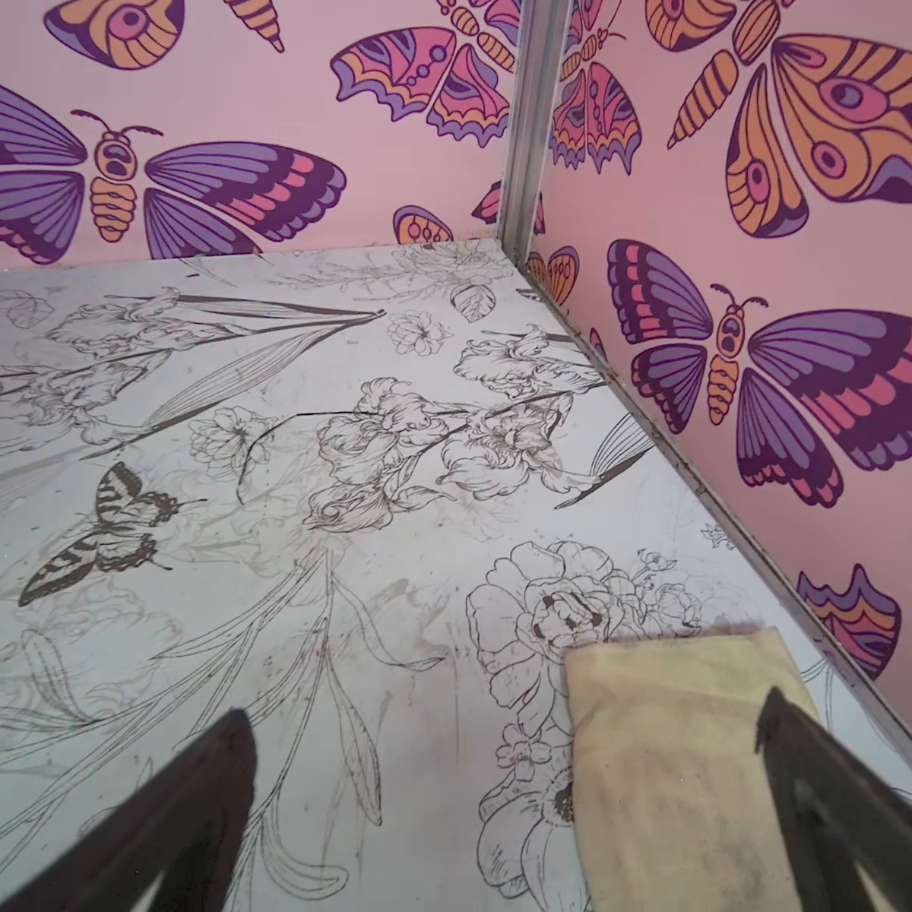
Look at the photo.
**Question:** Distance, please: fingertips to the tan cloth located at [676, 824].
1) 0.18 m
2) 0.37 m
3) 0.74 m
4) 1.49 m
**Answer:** 1

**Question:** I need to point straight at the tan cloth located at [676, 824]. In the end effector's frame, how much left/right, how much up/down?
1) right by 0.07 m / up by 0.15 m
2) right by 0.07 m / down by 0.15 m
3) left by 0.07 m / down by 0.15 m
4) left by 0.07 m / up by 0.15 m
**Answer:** 2

